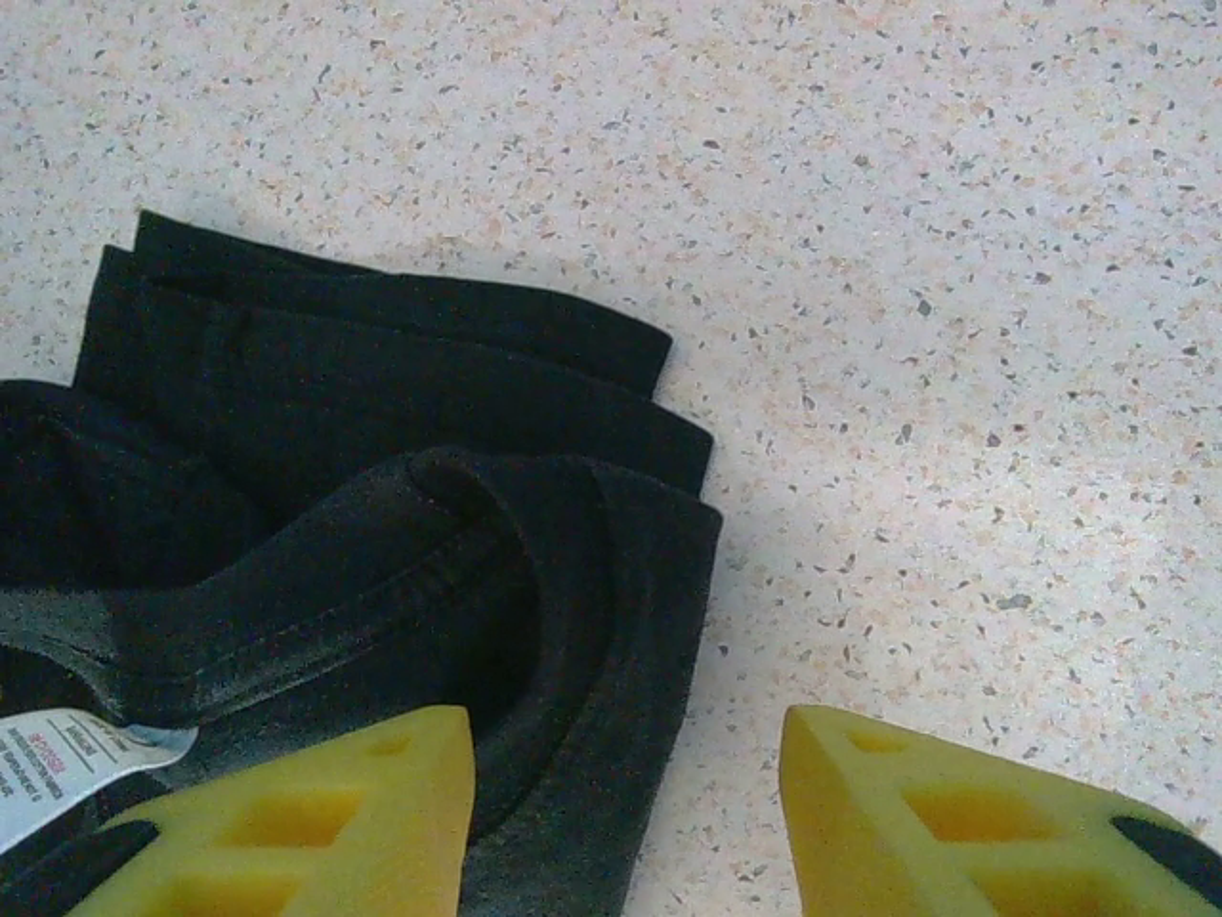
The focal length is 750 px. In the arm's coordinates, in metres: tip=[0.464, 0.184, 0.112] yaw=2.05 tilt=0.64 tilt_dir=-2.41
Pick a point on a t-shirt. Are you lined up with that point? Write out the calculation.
T-shirt: pixel (382, 411)
Spot straight below the gripper: (693, 663)
Error right in the image ≈ -0.080 m
Error up in the image ≈ 0.067 m
Image right, in the arm's axes = (cos(yaw), sin(yaw)) = (cos(2.05), sin(2.05)) = (-0.461, 0.887)
Image up, in the arm's axes = (-sin(yaw), cos(yaw)) = (-0.887, -0.461)
Move = error right × image right + error up × image up = -0.080 × (-0.461, 0.887) + 0.067 × (-0.887, -0.461) = (-0.023, -0.102) m
Target = tip + move = (0.464, 0.184) + (-0.023, -0.102) = (0.441, 0.082) m
Distance to move = √((-0.023)² + (-0.102)²) = 0.105 m
Lined up (within 0.02 m)? 0.105 ≥ 0.02, so no
